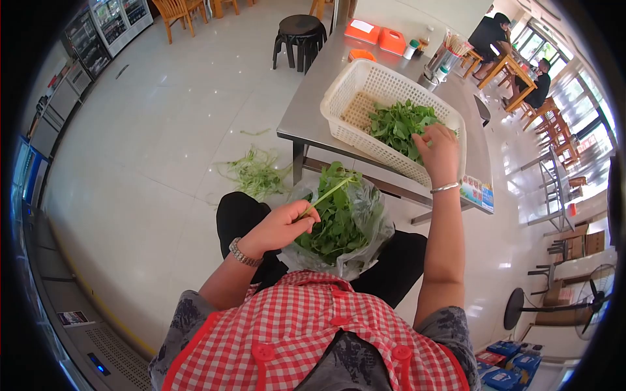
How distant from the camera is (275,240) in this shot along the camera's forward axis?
12.86 inches

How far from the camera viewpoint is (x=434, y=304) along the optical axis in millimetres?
262

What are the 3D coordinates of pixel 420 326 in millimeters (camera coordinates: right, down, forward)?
(161, 197, 238)

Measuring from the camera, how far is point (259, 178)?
101.5cm

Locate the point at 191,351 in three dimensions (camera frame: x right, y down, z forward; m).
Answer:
(-0.131, 0.155, 0.132)

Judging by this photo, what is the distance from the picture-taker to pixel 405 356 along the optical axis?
0.166 meters

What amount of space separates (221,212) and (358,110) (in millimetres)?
487

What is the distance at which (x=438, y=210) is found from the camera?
1.064 feet

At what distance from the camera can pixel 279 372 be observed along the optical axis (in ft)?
0.443

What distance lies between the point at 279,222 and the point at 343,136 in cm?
27.7

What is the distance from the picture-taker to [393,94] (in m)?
0.529

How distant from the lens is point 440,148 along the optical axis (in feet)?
1.027

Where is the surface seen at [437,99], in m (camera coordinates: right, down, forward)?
(0.364, -0.309, 0.475)

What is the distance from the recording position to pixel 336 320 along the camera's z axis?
0.759 feet

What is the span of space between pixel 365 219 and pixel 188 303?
53.7cm

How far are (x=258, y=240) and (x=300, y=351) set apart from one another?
7.62 inches

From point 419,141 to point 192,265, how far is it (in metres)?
1.074

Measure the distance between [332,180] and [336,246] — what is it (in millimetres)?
282
